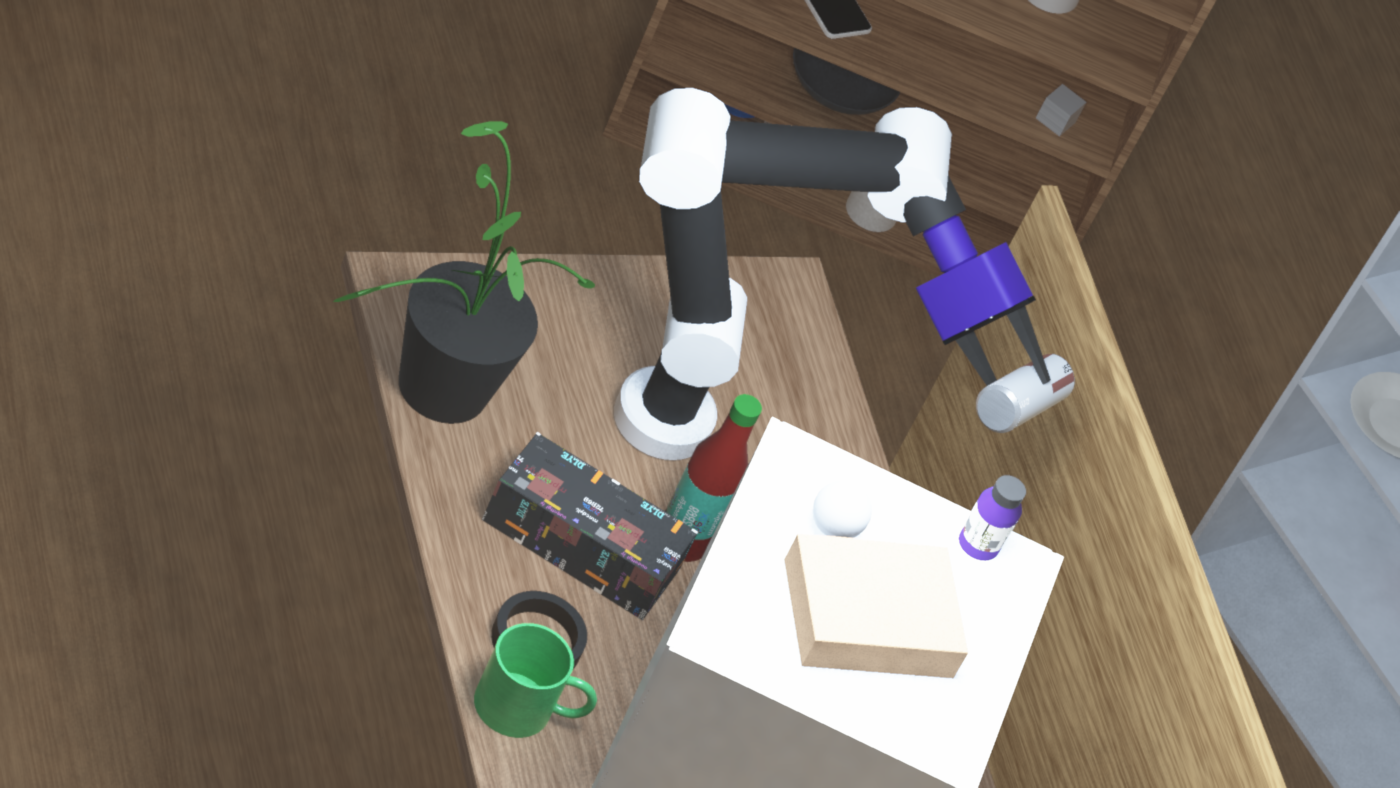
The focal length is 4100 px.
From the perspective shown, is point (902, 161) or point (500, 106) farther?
point (500, 106)

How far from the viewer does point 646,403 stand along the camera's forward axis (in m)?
4.437

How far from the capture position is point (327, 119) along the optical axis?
19.213ft

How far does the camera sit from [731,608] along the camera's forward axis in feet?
12.425

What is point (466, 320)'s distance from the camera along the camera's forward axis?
4.317m

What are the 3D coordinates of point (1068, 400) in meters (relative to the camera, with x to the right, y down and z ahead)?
(0.420, 0.007, 4.670)

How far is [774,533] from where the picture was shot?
3861 millimetres

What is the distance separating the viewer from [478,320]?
4.322 metres

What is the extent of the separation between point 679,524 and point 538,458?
0.537ft

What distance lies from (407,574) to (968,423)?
34.24 inches

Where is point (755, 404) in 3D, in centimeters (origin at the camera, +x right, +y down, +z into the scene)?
(5.7, 1.1, 422.2)

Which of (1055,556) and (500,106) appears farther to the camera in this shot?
(500,106)

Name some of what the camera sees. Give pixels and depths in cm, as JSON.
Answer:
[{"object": "mug", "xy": [528, 682], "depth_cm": 419.6}]

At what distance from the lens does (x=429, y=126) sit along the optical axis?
5.909 metres

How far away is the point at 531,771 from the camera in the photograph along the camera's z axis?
4130 mm

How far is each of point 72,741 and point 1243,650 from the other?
5.509 ft

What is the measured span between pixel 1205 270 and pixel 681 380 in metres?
2.016
